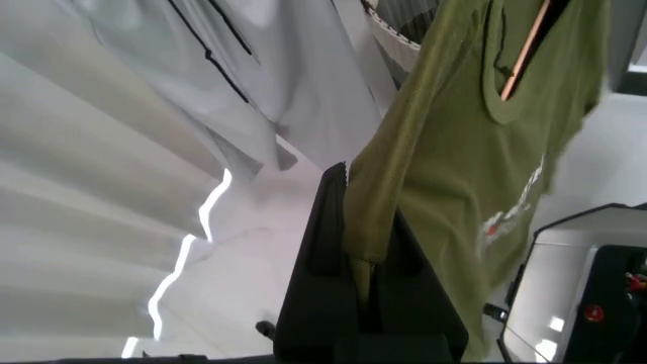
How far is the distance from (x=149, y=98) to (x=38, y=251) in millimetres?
541

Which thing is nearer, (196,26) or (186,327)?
(196,26)

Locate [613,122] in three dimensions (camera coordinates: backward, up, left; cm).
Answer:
(-91.5, 17.1, -82.7)

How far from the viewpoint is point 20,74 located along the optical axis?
78.2cm

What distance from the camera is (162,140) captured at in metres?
1.139

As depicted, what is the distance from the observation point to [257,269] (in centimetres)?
119.5

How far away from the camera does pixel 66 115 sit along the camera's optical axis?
0.880m

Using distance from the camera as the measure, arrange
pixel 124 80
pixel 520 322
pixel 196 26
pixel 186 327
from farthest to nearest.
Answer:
pixel 186 327 > pixel 124 80 > pixel 520 322 > pixel 196 26

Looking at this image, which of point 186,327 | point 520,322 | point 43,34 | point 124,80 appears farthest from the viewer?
point 186,327

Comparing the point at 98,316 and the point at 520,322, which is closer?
the point at 520,322

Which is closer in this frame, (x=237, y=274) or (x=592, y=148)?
(x=592, y=148)

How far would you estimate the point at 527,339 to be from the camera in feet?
2.007

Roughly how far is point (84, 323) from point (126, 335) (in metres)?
0.164

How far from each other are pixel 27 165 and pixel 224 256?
674 mm

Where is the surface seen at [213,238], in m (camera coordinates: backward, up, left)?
(-1.336, -0.225, 0.437)

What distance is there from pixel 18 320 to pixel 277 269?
737 millimetres

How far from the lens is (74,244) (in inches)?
38.74

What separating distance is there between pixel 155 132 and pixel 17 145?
36.7 cm

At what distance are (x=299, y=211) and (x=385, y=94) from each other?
56.0 cm

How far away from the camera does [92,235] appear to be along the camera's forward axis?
40.24 inches

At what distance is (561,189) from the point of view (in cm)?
90.2

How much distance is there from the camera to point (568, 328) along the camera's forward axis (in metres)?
0.594

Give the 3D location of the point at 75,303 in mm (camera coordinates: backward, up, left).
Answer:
(-1037, -387, 787)
